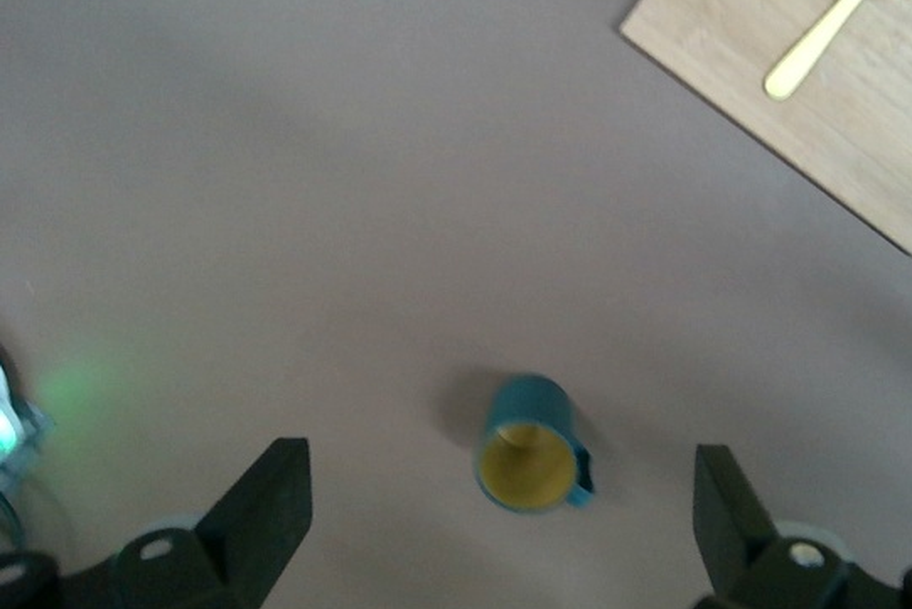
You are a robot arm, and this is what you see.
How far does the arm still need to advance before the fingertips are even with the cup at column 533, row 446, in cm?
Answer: 41.2 cm
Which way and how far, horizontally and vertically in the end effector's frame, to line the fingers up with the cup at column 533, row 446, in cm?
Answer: left 0.1 cm; down 16.8 cm
